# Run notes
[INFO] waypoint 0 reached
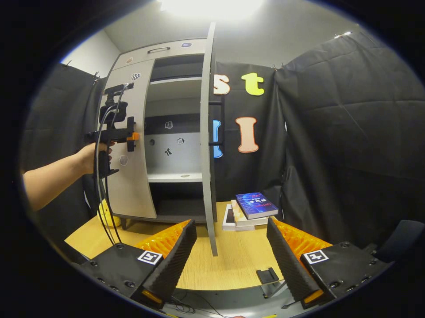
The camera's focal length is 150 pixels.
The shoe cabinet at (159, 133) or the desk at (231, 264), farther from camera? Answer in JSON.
{"result": "shoe cabinet"}
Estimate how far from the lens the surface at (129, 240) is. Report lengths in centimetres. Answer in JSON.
{"result_cm": 45.9}
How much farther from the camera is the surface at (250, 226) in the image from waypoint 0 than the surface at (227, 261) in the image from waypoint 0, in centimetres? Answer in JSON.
{"result_cm": 18.0}
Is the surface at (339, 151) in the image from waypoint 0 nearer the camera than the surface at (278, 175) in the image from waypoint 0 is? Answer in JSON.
{"result": true}
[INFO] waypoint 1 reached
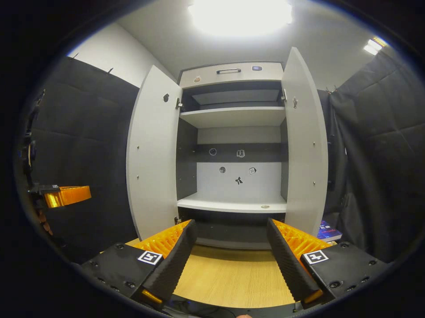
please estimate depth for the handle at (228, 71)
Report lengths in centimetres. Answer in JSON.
{"result_cm": 45.7}
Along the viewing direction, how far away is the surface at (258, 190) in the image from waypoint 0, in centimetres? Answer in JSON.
{"result_cm": 94.7}
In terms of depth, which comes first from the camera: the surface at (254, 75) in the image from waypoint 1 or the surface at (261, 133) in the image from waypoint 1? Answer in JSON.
{"result": "surface at (254, 75) in the image from waypoint 1"}
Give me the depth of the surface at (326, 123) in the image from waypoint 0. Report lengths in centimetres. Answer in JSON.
{"result_cm": 49.6}
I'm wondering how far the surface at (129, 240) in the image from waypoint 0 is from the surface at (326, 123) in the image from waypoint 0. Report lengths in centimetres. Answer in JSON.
{"result_cm": 112.2}
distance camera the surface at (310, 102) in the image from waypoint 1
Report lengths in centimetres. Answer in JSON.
{"result_cm": 22.8}
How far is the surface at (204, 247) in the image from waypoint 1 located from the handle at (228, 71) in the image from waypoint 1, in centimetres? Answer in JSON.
{"result_cm": 92.7}
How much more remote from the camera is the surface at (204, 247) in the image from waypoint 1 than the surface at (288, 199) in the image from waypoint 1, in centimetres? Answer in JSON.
{"result_cm": 16.0}
